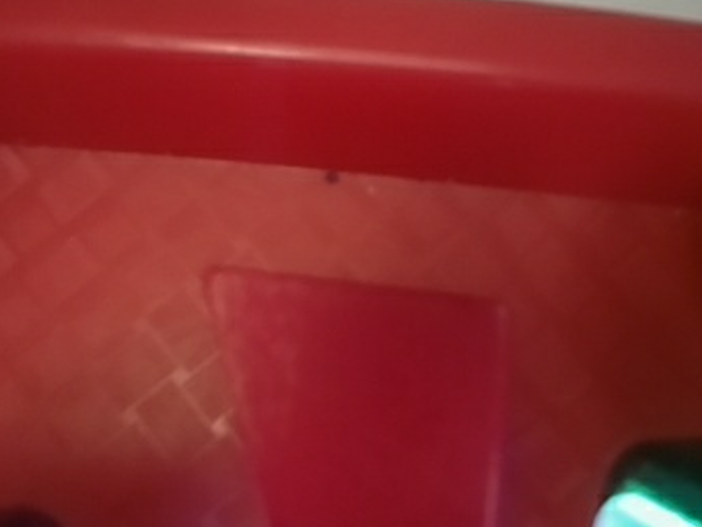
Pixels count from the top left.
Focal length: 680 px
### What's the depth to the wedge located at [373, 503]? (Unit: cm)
Approximately 7.9 cm.

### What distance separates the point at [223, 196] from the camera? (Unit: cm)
The point at [223, 196] sits about 8.9 cm away.

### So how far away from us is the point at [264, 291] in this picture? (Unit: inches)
Depth: 3.4 in.

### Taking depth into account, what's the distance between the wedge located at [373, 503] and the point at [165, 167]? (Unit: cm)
About 5.0 cm, straight-line.

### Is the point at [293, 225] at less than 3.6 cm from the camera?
No

